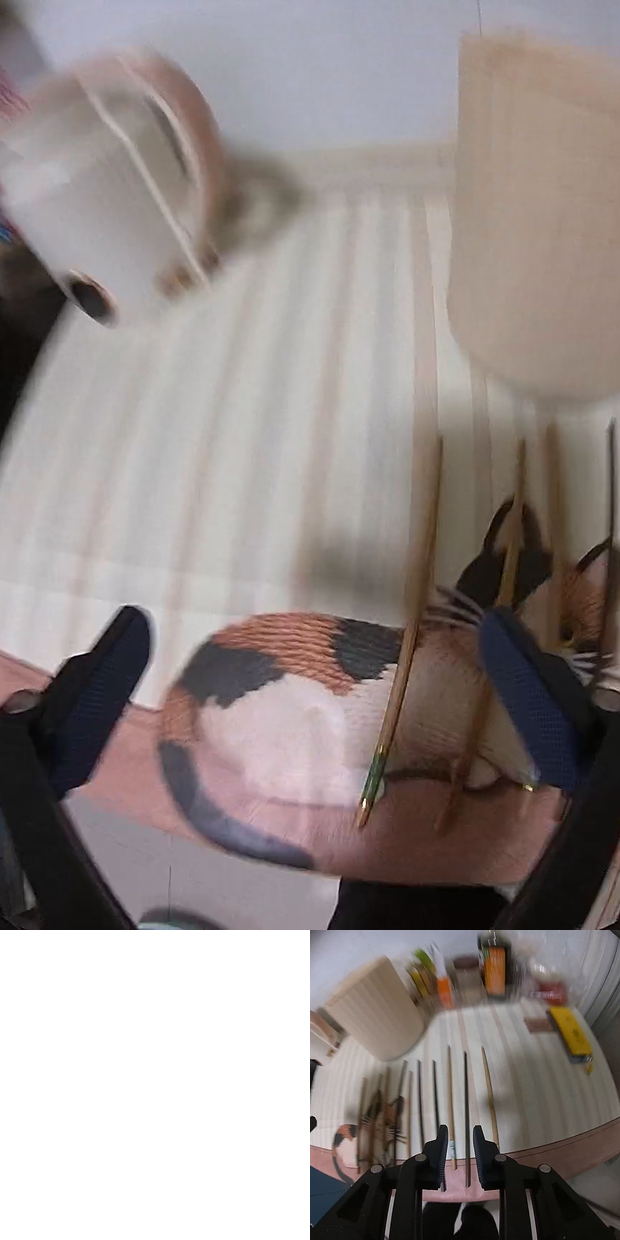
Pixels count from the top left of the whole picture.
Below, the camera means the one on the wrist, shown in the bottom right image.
Query: Taking the beige ribbed holder at 374,1013 as the reference, how far behind it is the yellow box at 570,1032 in depth? Tell me briefly.
Result: About 7.1 centimetres.
Query: If I'm looking through this camera, how far away is the dark chopstick at 466,1097? Tell me briefly.
Result: 25.3 centimetres from the camera.
Query: Which one is closer to the lens, point 378,1077 or the cream striped mat at 532,1085, in this image? Tell me briefly.
Result: Should be the cream striped mat at 532,1085.
Query: For this image, determine the depth of the pale chopstick at 450,1092. Tell me briefly.
Result: Roughly 25.9 centimetres from the viewpoint.
Query: Estimate depth: point 470,1096. Tell me briefly.
Result: Estimated at 25.3 centimetres.
